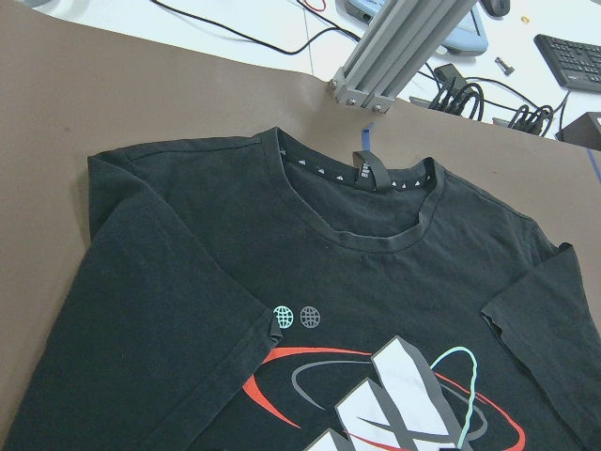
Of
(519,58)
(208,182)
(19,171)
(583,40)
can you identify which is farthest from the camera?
(583,40)

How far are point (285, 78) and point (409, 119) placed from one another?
156mm

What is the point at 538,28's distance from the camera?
1.01 m

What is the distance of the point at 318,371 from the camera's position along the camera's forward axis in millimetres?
336

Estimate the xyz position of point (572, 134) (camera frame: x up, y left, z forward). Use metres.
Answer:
(0.172, -0.501, 0.804)

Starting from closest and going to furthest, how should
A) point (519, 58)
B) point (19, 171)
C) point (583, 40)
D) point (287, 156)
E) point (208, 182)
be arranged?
point (19, 171)
point (208, 182)
point (287, 156)
point (519, 58)
point (583, 40)

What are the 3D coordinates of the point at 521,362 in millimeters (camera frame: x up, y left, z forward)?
(-127, -209, 414)

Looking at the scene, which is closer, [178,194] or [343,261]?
[178,194]

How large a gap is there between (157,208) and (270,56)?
38.3 centimetres

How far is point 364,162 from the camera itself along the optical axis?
1.445 ft

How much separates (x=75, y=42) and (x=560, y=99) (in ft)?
2.97

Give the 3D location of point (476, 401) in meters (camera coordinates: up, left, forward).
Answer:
(-0.151, -0.153, 0.380)

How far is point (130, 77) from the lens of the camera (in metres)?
0.39

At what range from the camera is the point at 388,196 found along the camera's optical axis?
17.27 inches

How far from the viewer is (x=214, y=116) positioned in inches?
15.90

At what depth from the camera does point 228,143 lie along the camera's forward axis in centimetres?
39.2

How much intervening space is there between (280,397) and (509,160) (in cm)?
42.4

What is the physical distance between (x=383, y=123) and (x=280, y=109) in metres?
0.12

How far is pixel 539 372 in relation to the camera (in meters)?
0.41

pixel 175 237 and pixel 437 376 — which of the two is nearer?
pixel 175 237

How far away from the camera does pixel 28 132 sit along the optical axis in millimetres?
329

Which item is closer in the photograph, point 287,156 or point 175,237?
point 175,237

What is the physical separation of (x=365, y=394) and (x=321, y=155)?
0.22 meters
